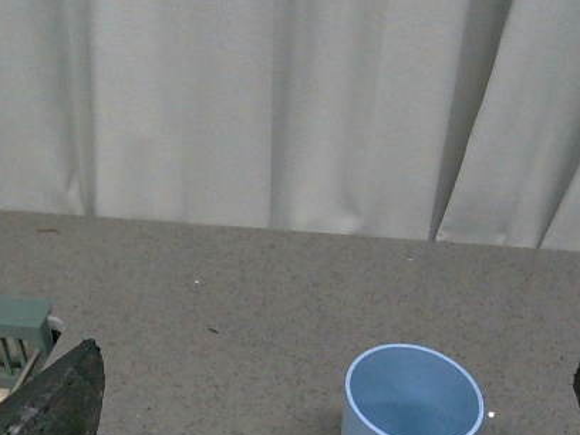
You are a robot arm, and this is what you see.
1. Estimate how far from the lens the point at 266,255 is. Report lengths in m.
0.614
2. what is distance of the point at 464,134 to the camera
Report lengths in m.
0.602
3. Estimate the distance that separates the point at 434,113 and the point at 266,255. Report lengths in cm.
22.6
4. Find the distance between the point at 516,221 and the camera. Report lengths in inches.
25.9
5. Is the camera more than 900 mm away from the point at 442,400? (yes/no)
no
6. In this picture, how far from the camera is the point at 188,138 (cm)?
60.3
